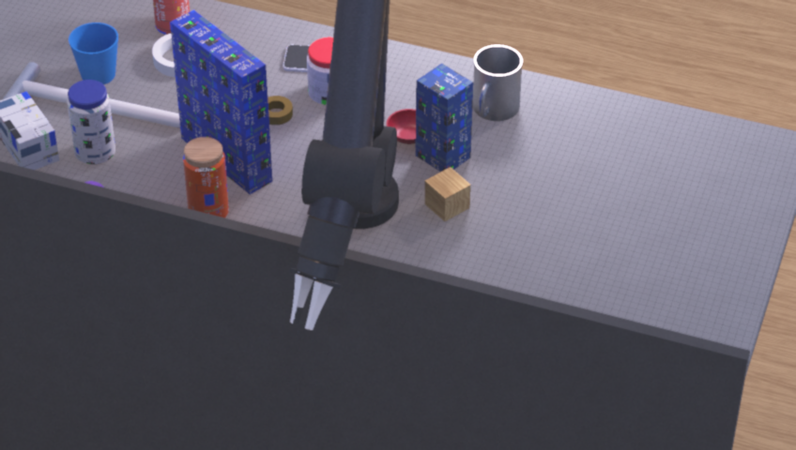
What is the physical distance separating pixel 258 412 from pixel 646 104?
89.3 centimetres

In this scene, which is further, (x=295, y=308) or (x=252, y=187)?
(x=252, y=187)

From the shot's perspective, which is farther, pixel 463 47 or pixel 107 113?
pixel 463 47

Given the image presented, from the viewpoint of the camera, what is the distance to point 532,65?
480.5 centimetres

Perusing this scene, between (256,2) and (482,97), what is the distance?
150.1cm

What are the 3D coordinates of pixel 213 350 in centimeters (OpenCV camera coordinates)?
(-31.3, 21.3, 346.6)

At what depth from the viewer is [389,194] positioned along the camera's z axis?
347.8 centimetres

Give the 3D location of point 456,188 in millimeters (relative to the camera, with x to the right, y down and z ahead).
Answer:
(99, -61, 3458)

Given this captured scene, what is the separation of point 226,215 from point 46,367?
18.56 inches

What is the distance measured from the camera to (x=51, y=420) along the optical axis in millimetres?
3773

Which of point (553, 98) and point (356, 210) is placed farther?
point (553, 98)

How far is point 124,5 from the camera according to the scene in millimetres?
3906

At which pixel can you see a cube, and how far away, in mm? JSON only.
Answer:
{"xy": [447, 194], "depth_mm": 3448}

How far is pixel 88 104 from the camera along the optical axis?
3.48 meters

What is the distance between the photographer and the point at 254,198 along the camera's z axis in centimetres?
352.2

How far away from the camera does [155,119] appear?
11.958 feet

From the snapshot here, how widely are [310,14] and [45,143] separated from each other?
4.907 feet

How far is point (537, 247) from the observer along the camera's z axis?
3.44 m
